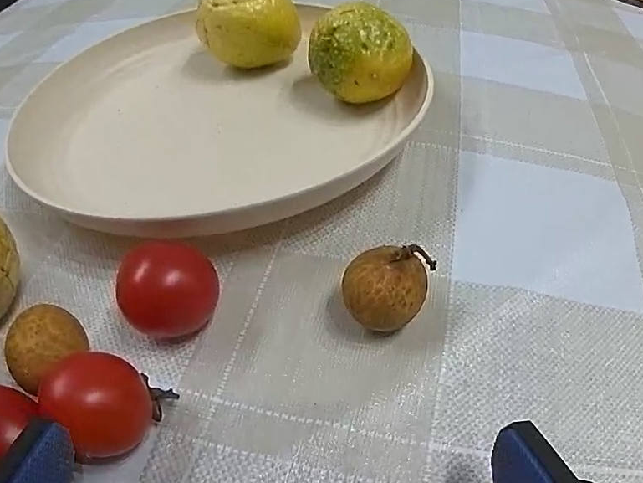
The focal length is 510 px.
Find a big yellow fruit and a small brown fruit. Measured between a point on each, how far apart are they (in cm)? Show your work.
Big yellow fruit: pixel (246, 13), depth ≈ 22.4 cm
Small brown fruit: pixel (385, 285), depth ≈ 13.8 cm
Gap in the image plane ≈ 13.9 cm
Depth gap = 22.4 - 13.8 = 8.6 cm
Distance = √(gap in the image plane² + depth gap²) = √(13.9² + 8.6²) = 16.3 cm
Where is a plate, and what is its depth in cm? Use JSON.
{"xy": [143, 135], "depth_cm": 23.2}
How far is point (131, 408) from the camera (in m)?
0.122
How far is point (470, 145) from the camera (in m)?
0.212
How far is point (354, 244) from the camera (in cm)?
17.9
